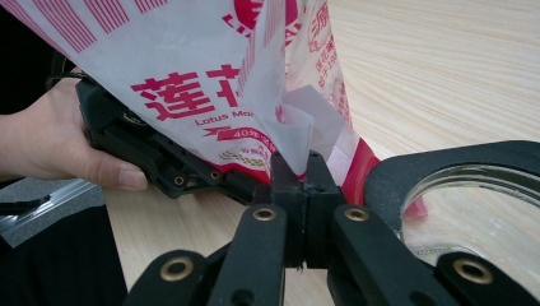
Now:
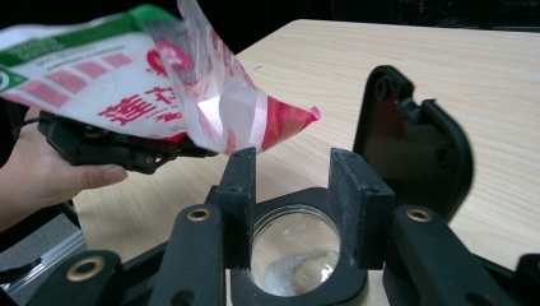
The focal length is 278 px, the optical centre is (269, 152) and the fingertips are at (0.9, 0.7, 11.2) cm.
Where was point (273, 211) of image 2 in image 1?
[438, 171]
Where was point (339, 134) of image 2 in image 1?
[446, 92]
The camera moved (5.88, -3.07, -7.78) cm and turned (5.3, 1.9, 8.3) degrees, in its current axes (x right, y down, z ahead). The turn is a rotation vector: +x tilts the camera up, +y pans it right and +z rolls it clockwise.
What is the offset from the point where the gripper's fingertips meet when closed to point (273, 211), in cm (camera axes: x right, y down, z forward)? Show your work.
In image 1: (438, 171)
Lens distortion: small
With the camera's turn undone = (438, 171) rotated by (-5.3, -1.9, -8.3) degrees = (429, 173)
Disparity in x = 429 - 273 = 156 px
Pixels from centre = 429 - 269 = 160 px
Depth = (focal length * move right - pixels from centre * move ahead) / disparity = (278 * 5.88 - 160 * (-7.78)) / 156 = (1634.64 - (-1244.8)) / 156 = 2879.44 / 156 = 18.5 cm
Right of the camera = (x - centre x) * depth / focal length = (273 - 269) * 18.5 / 278 = 0.3 cm
Down from the camera = (y - centre y) * depth / focal length = (211 - 152) * 18.5 / 278 = 3.9 cm
Offset = (right, down, depth) - fingertips = (0.3, 3.9, 18.5) - (0.9, 0.7, 11.2) = (-0.6, 3.2, 7.3) cm
Is that point where the fingertips would close? no
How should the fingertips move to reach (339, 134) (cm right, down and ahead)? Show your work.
In image 1: (446, 92)
Lens distortion: small
With the camera's turn undone = (446, 92) rotated by (-5.3, -1.9, -8.3) degrees = (422, 96)
Disparity in x = 422 - 339 = 83 px
Pixels from centre = 422 - 269 = 153 px
Depth = (focal length * move right - pixels from centre * move ahead) / disparity = (278 * 5.88 - 153 * (-7.78)) / 83 = (1634.64 - (-1190.34)) / 83 = 2824.98 / 83 = 34.0 cm
Right of the camera = (x - centre x) * depth / focal length = (339 - 269) * 34.0 / 278 = 8.6 cm
Down from the camera = (y - centre y) * depth / focal length = (134 - 152) * 34.0 / 278 = -2.2 cm
Offset = (right, down, depth) - fingertips = (8.6, -2.2, 34.0) - (0.9, 0.7, 11.2) = (7.7, -2.9, 22.8) cm
Is that point where the fingertips would close? no
